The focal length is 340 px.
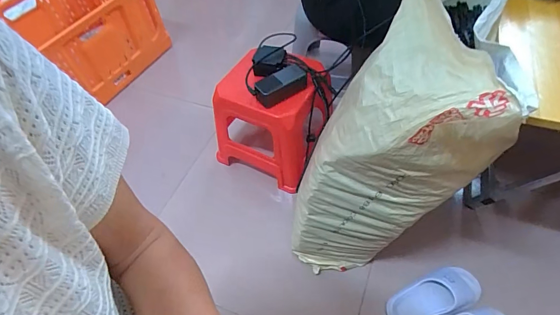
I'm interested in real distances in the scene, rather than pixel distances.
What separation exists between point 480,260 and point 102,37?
4.158ft

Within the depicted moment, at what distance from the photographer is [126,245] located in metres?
0.297

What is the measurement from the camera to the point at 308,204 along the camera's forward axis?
28.23 inches

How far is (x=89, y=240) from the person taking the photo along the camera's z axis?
0.253 m

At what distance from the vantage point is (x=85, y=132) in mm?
238

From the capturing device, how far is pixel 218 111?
2.959ft

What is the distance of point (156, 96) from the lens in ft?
3.842

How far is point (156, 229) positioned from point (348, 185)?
37.8 centimetres

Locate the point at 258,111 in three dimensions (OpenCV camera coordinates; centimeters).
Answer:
(-5.3, -11.3, 83.2)

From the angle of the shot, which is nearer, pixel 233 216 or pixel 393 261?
pixel 393 261

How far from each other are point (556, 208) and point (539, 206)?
0.038 metres

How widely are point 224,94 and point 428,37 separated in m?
0.498

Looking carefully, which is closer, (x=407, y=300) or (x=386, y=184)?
(x=386, y=184)

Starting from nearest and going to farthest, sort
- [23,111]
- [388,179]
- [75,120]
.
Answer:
[23,111], [75,120], [388,179]

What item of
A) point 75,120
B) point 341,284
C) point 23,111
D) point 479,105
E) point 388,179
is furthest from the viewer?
point 341,284

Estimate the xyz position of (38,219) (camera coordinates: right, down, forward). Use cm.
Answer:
(-15.0, 3.9, 21.4)

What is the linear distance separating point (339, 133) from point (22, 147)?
47.1cm

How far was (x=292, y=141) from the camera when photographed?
0.874 m

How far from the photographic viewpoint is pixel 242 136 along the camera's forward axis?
112.4 centimetres

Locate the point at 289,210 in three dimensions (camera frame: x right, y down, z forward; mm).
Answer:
(27, 152, 976)

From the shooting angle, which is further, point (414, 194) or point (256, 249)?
point (256, 249)

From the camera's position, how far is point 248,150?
955 millimetres

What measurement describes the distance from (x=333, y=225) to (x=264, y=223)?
313mm
